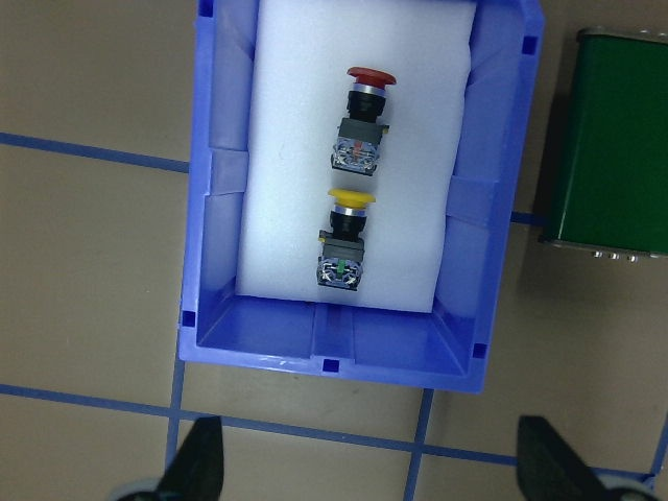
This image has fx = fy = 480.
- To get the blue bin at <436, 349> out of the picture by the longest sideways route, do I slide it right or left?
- Left
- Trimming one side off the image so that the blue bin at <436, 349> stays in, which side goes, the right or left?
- Left
